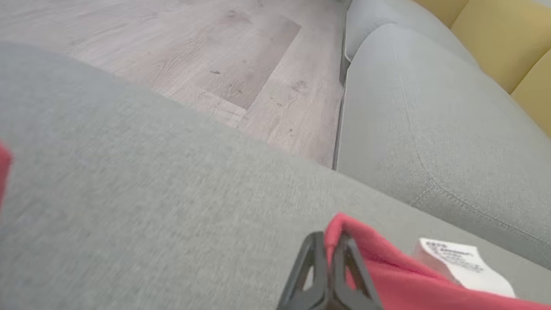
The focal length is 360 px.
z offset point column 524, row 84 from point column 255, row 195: 1.078m
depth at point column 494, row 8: 1.862m
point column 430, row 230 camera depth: 0.294m
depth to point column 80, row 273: 0.154m
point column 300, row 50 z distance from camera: 1.769m
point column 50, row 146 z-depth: 0.213m
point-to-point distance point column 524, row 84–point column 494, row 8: 0.754m
